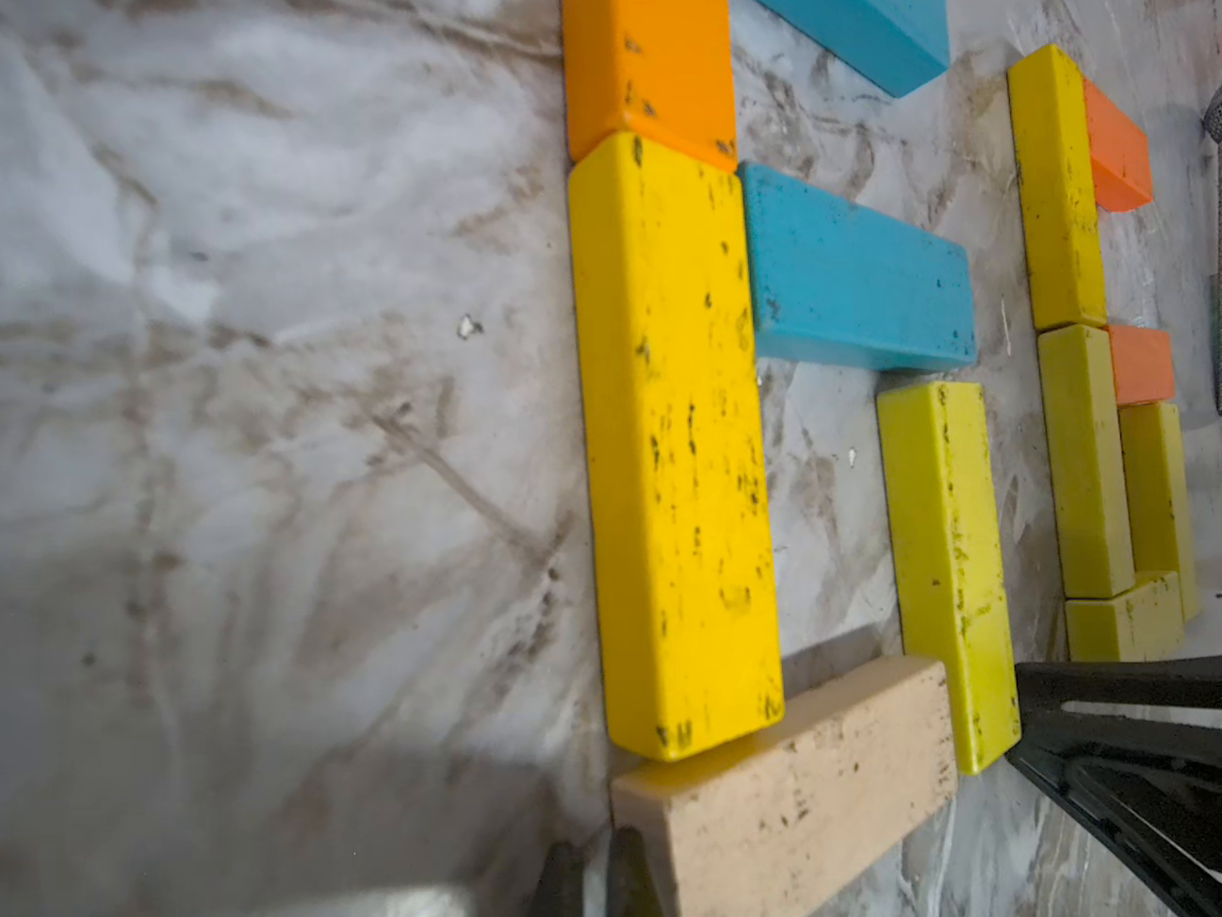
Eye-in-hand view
Determine the physical width of the yellow block at (687, 595). Use cm.
3.1 cm

